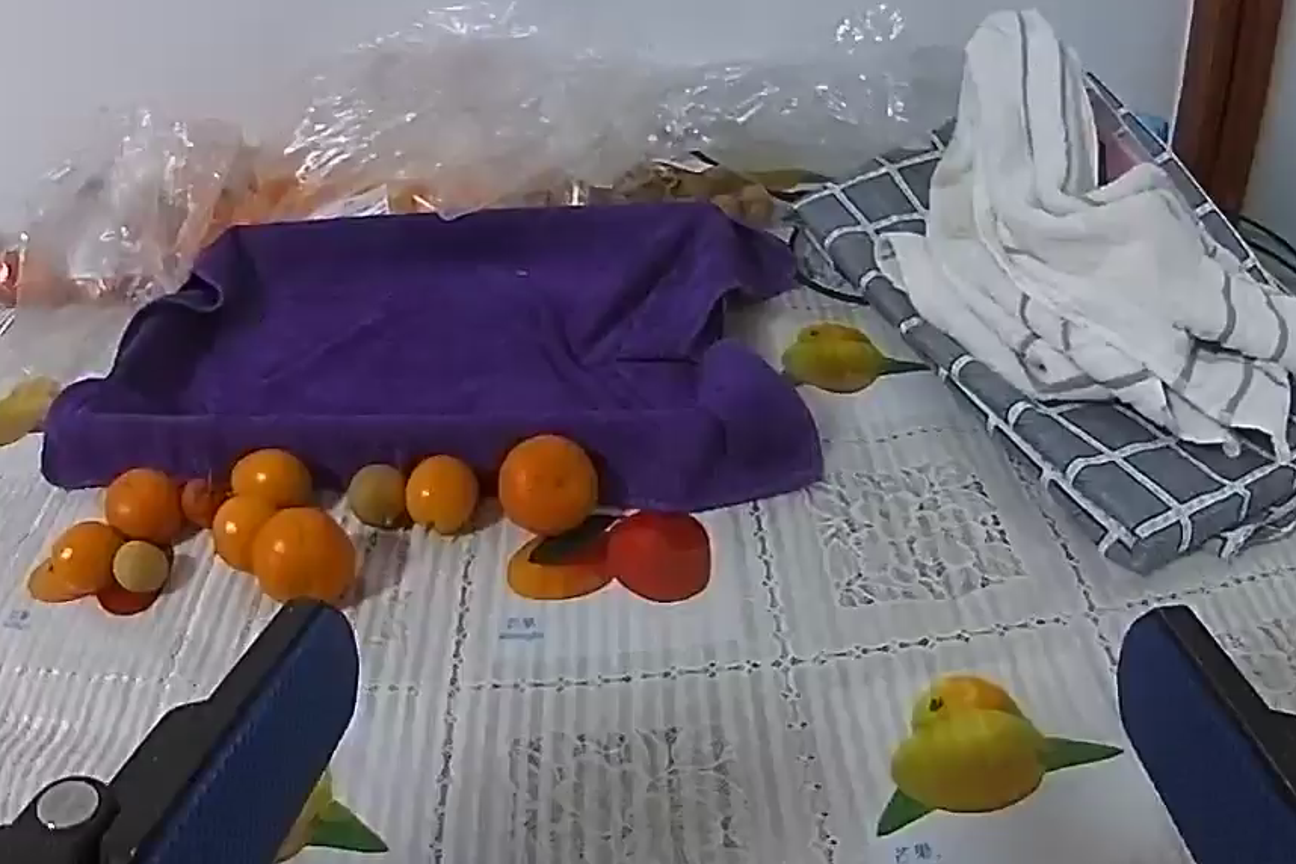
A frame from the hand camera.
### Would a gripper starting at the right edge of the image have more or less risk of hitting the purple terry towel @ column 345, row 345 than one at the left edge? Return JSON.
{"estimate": "less"}

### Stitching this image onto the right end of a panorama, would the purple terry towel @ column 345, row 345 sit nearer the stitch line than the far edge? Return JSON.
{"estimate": "yes"}

